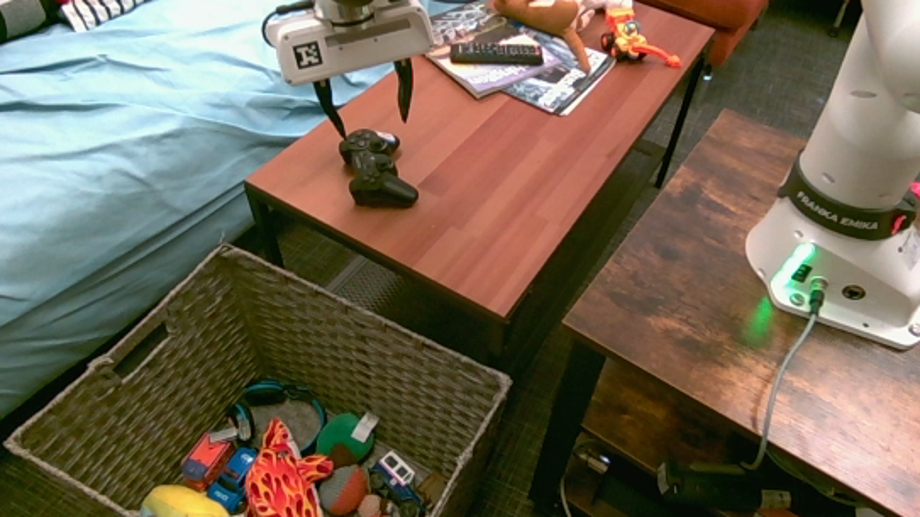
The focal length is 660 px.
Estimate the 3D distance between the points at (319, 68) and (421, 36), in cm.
13.7
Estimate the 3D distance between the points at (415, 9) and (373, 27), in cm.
5.9
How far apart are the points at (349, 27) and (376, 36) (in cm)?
4.2
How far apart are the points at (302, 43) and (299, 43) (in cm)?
0.5
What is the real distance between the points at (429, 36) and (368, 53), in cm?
8.3
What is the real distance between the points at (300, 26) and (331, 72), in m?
0.069
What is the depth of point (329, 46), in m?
0.832
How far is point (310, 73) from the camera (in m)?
0.841
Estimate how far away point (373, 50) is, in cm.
85.6
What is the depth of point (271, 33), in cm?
80.9
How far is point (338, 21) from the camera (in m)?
0.797
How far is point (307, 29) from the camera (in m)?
0.809
